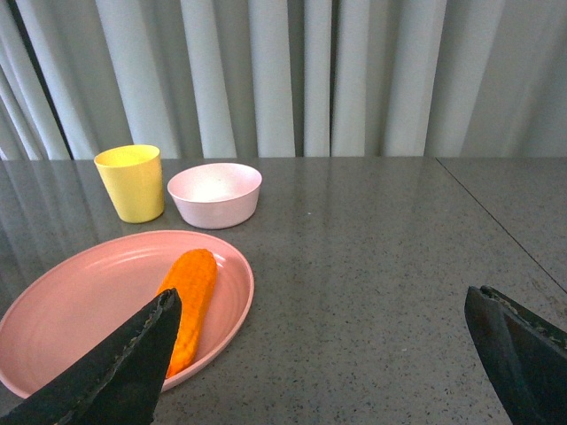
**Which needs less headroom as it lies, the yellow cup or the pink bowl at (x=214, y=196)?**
The pink bowl.

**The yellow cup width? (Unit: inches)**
2.6 inches.

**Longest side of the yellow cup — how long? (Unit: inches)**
4.1 inches.

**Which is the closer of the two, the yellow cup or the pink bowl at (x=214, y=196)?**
The yellow cup.

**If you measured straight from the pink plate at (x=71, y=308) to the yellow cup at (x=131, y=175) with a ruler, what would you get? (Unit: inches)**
6.4 inches.

